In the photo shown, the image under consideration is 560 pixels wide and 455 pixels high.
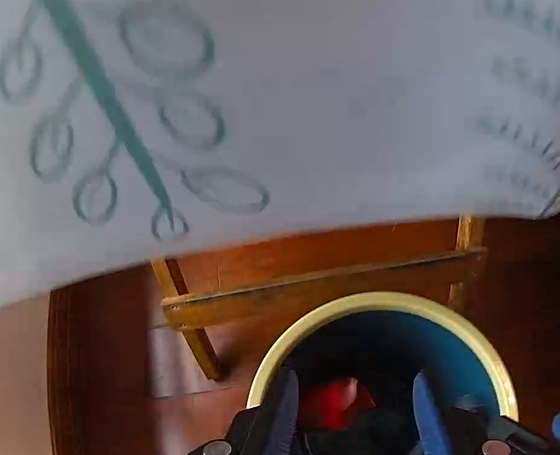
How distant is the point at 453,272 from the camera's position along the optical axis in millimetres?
459

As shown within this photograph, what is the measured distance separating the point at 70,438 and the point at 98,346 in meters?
0.19

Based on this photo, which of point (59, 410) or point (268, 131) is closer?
point (268, 131)

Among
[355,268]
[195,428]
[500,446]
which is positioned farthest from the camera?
[195,428]

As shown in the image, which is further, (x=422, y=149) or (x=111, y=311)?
(x=111, y=311)

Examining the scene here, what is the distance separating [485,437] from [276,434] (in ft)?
0.17

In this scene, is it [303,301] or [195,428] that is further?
[195,428]

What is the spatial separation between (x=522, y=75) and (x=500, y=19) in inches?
0.61

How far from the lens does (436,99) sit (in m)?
0.07

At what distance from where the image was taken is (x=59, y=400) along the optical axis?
50.7 cm

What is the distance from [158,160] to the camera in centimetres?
7.9

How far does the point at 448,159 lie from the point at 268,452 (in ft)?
0.27

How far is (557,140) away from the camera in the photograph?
0.07 m

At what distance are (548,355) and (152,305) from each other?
72.5 centimetres

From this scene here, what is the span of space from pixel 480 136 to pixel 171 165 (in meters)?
0.07

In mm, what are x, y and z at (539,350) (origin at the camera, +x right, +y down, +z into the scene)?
(437, 199, 493)

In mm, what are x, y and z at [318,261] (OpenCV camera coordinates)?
(68, 60, 653)

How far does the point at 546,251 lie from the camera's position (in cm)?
58.7

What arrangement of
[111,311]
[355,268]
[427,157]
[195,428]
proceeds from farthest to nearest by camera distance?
[111,311] > [195,428] > [355,268] > [427,157]

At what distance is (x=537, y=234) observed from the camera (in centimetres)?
61.0

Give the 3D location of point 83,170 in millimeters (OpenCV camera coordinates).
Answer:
(-46, -15, 78)

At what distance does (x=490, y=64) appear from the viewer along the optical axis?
6.1 centimetres

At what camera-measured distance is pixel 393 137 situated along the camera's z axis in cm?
8.0
